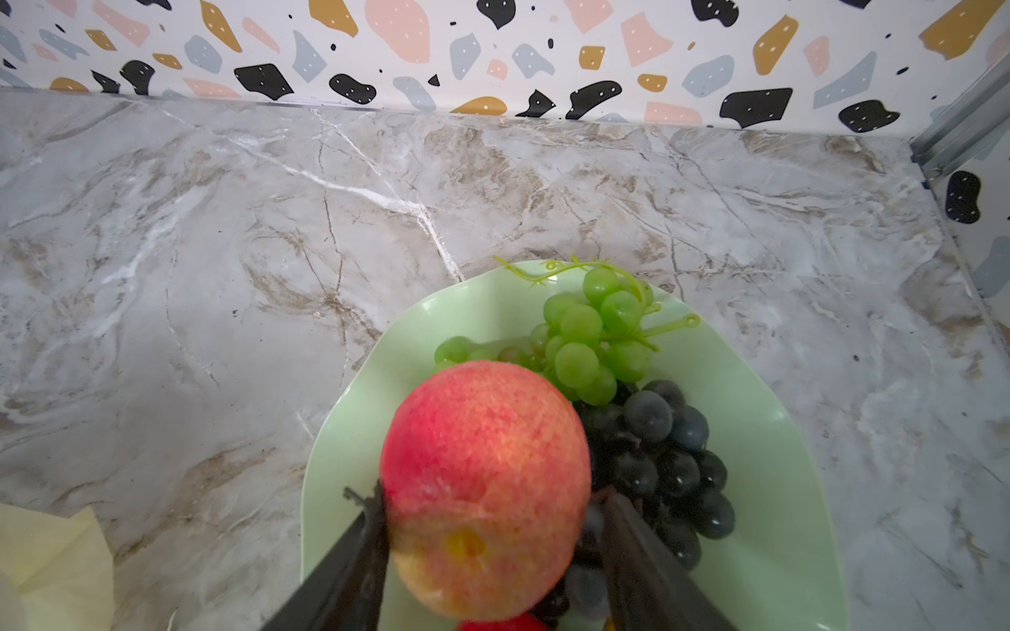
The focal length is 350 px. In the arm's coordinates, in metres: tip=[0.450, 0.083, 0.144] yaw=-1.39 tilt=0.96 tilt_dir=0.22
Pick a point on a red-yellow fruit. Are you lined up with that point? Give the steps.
Red-yellow fruit: pixel (481, 464)
Going straight down, the gripper lands at: (499, 515)
Offset right in the picture ≈ -0.003 m
Offset up in the picture ≈ 0.010 m
Picture right, in the arm's axes = (cos(yaw), sin(yaw)) = (cos(-1.39), sin(-1.39)) = (0.180, -0.984)
Picture up, in the arm's axes = (-sin(yaw), cos(yaw)) = (0.984, 0.180)
Move = offset right × picture right + offset up × picture up = -0.003 × (0.180, -0.984) + 0.010 × (0.984, 0.180) = (0.009, 0.005) m
New position = tip + move = (0.450, 0.083) + (0.009, 0.005) = (0.459, 0.088) m
Distance to move = √(0.009² + 0.005²) = 0.010 m
Lined up (within 0.02 m)? 0.010 < 0.02, so yes
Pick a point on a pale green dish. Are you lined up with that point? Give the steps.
Pale green dish: pixel (766, 464)
Going straight down, the gripper lands at: (499, 515)
Offset right in the picture ≈ 0.121 m
Offset up in the picture ≈ 0.022 m
Picture right, in the arm's axes = (cos(yaw), sin(yaw)) = (cos(-1.39), sin(-1.39)) = (0.180, -0.984)
Picture up, in the arm's axes = (-sin(yaw), cos(yaw)) = (0.984, 0.180)
Move = offset right × picture right + offset up × picture up = 0.121 × (0.180, -0.984) + 0.022 × (0.984, 0.180) = (0.043, -0.115) m
New position = tip + move = (0.450, 0.083) + (0.043, -0.115) = (0.493, -0.032) m
Distance to move = √(0.043² + (-0.115)²) = 0.123 m
Lined up (within 0.02 m)? 0.123 ≥ 0.02, so no
